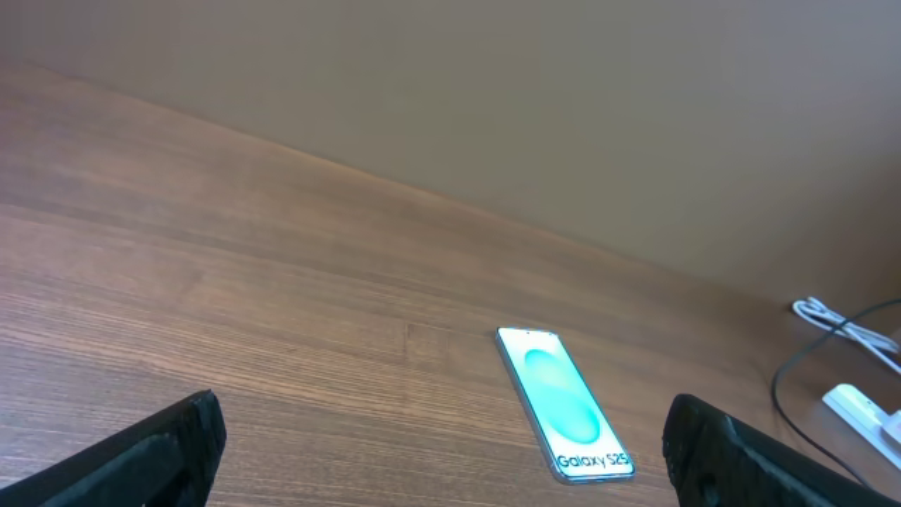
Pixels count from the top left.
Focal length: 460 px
Q1. Before approaching the phone at column 586, row 455, how far must I move horizontally and vertically to be lined up?
A1. Right 9.8 cm, then down 20.3 cm

Q2. how far is the phone at column 586, row 455 in front of gripper along the direction its pointing
A2. 16.1 cm

